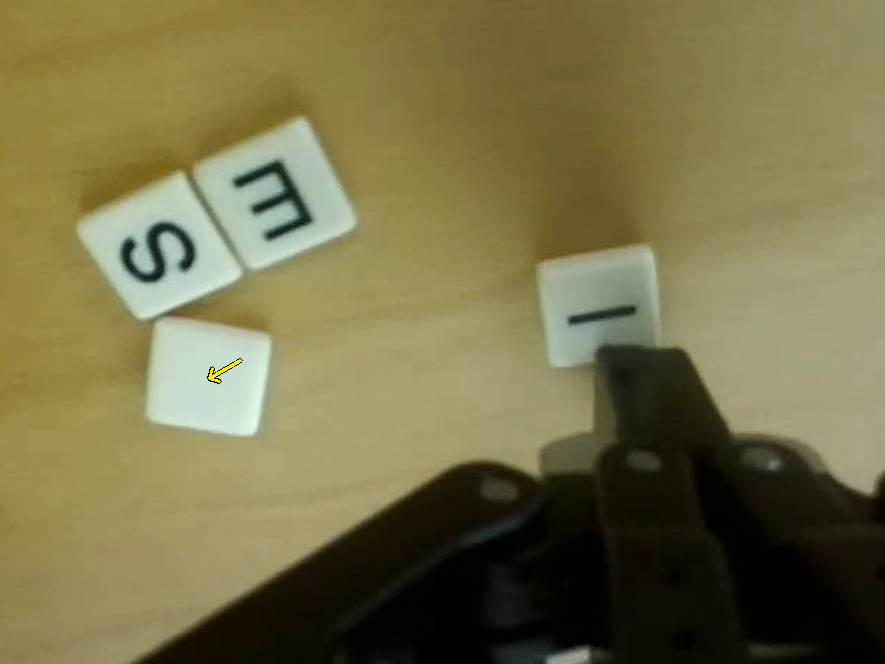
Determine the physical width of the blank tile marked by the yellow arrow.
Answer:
I'd put it at 0.019m.
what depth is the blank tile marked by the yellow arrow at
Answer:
Its depth is about 0.170m.
